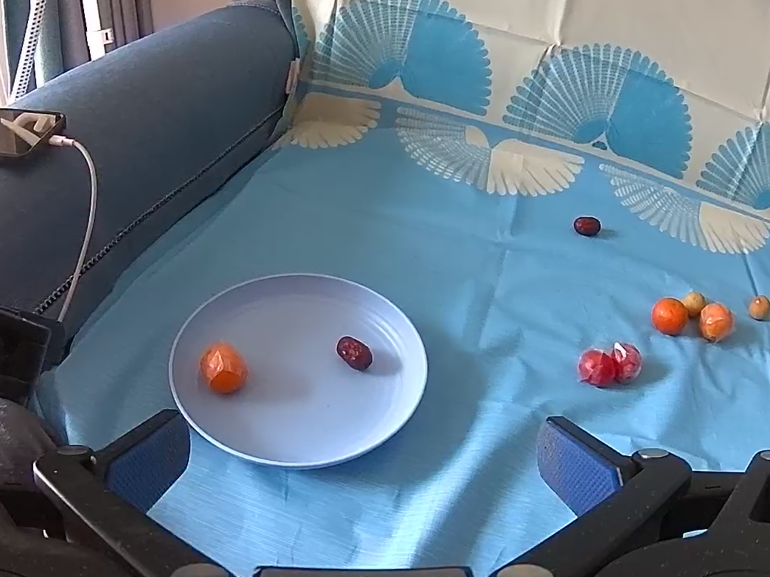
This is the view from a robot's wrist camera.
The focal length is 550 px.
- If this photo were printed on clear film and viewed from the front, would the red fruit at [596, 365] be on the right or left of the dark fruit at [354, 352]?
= right
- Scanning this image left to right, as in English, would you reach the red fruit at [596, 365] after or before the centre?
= after
